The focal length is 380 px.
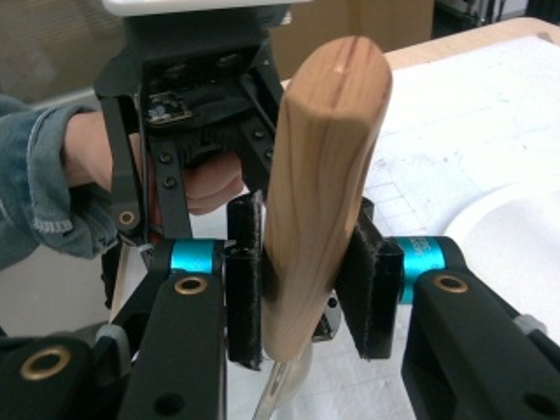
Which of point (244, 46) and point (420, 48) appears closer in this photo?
point (244, 46)

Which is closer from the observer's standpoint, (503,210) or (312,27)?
(503,210)

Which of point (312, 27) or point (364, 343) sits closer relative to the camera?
point (364, 343)

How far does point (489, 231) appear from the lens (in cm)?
26.5

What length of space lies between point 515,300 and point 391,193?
0.127 m

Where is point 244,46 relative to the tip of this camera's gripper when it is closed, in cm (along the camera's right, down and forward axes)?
(-1.4, -6.5, 1.7)

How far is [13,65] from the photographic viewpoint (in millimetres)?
2222

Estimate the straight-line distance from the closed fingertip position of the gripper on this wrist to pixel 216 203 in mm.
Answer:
107

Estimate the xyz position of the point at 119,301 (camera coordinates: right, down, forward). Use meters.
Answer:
(-0.127, 0.073, 0.293)

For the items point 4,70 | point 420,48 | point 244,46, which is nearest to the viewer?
point 244,46

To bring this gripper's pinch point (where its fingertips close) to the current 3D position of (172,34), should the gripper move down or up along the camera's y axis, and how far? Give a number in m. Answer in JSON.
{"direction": "up", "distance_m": 0.065}

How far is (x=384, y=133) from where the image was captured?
1.291 ft

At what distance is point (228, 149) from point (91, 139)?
0.106 metres

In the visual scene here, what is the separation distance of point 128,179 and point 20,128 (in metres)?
0.168

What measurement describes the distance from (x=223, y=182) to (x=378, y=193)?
0.177 meters

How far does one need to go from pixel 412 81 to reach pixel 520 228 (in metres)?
0.261

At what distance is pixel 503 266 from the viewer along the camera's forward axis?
0.243 metres

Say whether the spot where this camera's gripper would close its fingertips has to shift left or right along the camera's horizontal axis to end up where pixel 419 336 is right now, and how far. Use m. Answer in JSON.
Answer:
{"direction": "right", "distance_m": 0.024}

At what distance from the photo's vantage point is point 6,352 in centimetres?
37.2

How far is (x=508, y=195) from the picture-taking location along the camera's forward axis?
0.287 metres

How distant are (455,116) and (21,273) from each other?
146.3cm

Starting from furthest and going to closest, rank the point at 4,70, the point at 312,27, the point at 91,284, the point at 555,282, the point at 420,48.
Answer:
the point at 4,70 > the point at 312,27 > the point at 91,284 > the point at 420,48 > the point at 555,282

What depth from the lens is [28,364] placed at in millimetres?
51

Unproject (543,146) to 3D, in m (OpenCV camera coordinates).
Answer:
(0.223, -0.054, 0.335)

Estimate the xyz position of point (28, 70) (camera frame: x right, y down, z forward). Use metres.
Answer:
(-1.567, -0.868, 2.258)

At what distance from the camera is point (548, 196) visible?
0.278m

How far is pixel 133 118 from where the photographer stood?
5.99 inches
